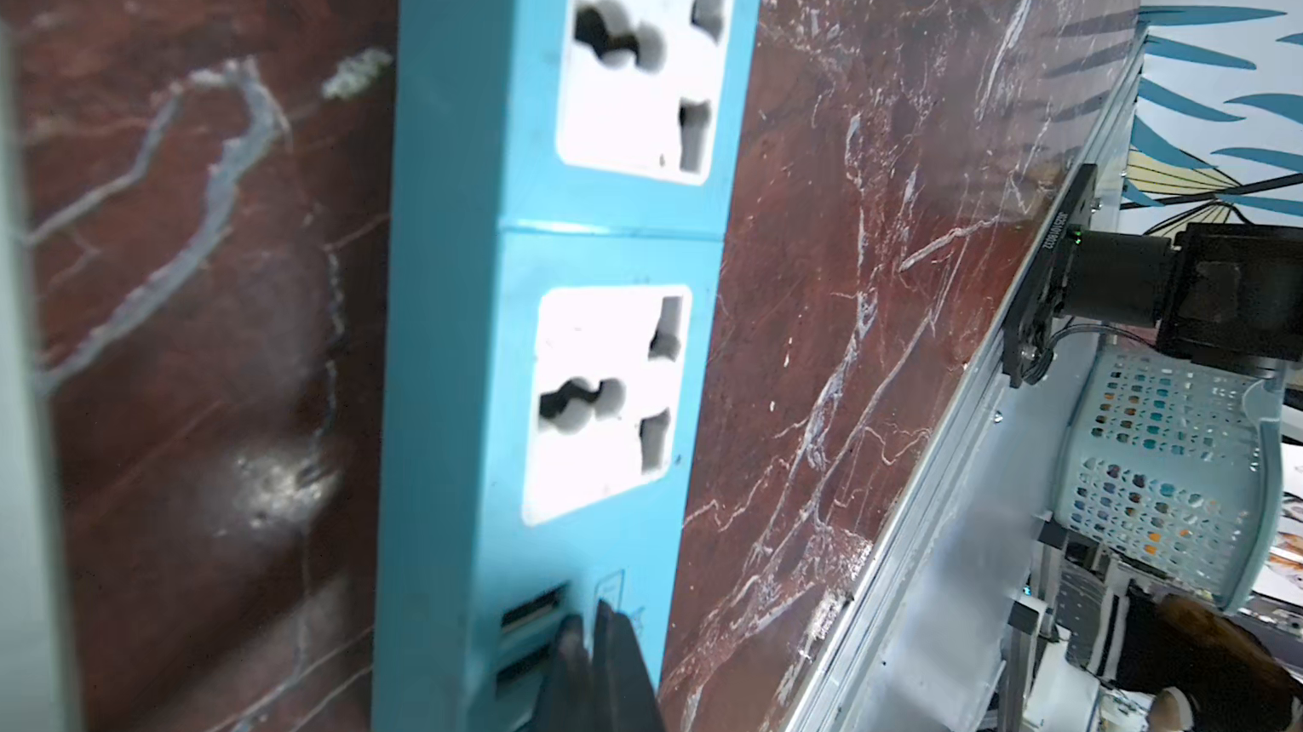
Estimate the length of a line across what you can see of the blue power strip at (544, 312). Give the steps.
Real size: about 5.3 cm
Opposite edges: (389, 305), (711, 321)
Apparent size = sqrt((711 - 389)^2 + (321 - 305)^2) = 322 px
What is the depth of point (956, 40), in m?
0.243
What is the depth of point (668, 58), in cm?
8.2
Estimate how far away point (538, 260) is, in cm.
7.5
